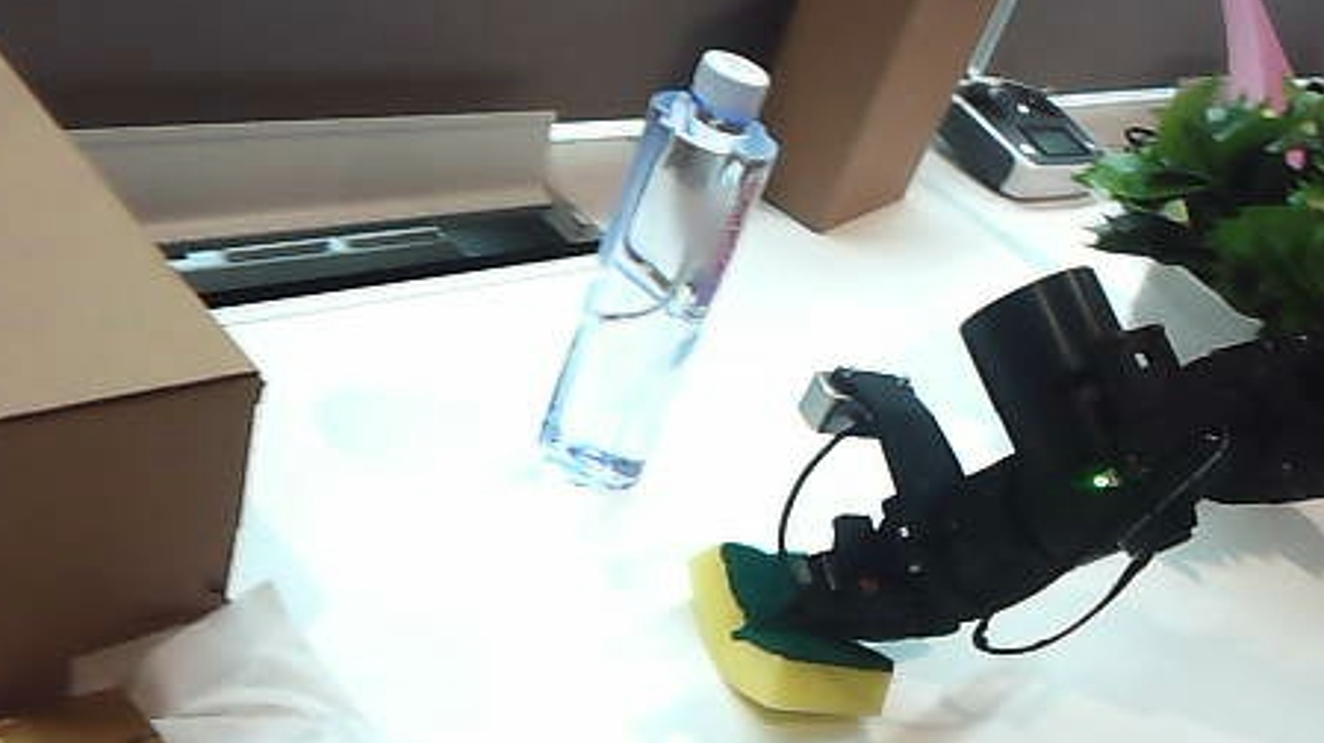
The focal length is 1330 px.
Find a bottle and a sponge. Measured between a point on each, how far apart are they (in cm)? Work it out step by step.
Bottle: at (706, 154), depth ~ 59.9 cm
Sponge: at (791, 670), depth ~ 60.8 cm
Gap across the image ~ 23.6 cm
Depth gap = 60.8 - 59.9 = 0.9 cm
Straight-line distance = sqrt(gap across the image**2 + depth gap**2) = sqrt(23.6**2 + 0.9**2) = 23.6 cm
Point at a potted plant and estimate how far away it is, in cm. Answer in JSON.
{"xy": [1322, 210], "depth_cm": 80.7}
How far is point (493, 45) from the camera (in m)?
0.903
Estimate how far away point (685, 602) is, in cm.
66.3
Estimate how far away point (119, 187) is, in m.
0.742
